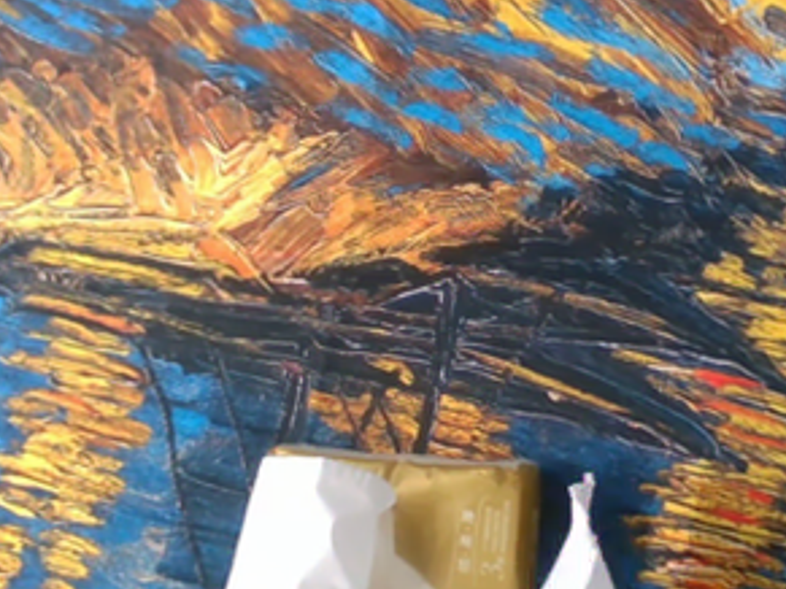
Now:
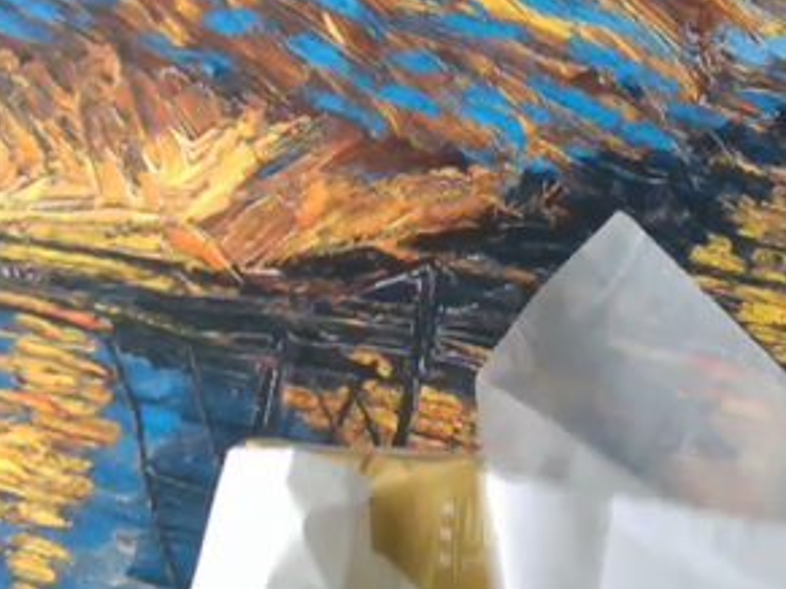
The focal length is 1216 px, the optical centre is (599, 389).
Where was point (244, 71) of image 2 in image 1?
[275, 86]
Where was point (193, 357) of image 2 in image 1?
[222, 363]
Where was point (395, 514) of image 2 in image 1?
[417, 520]
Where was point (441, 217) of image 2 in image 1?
[463, 231]
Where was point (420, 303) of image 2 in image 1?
[441, 315]
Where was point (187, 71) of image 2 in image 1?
[220, 85]
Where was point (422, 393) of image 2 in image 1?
[442, 401]
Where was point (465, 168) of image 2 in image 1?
[487, 184]
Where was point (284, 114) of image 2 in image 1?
[314, 129]
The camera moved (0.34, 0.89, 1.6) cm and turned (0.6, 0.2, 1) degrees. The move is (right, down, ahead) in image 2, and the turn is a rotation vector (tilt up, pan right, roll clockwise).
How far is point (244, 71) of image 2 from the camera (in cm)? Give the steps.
Same point in image 1: (275, 86)
Lens distortion: small
Without the rotation = (275, 86) rotated by (-0.6, -0.2, -1) degrees = (266, 105)
Parallax in y = 105 − 71 = 34 px
Pixels from centre = 105 − 389 = -284 px
Depth = (focal length × move down − pixels from centre × move ahead) ÷ parallax = (1216 × 0.89 − (-284) × 1.6) ÷ 34 = (1082.24 − (-454.4)) ÷ 34 = 1536.64 ÷ 34 = 45.2 cm
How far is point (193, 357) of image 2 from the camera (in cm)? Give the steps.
Same point in image 1: (222, 363)
Lens distortion: small
Without the rotation = (222, 363) rotated by (-0.6, -0.2, -1) degrees = (217, 382)
Parallax in y = 382 − 357 = 25 px
Pixels from centre = 382 − 389 = -7 px
Depth = (focal length × move down − pixels from centre × move ahead) ÷ parallax = (1216 × 0.89 − (-7) × 1.6) ÷ 25 = (1082.24 − (-11.2)) ÷ 25 = 1093.44 ÷ 25 = 43.7 cm
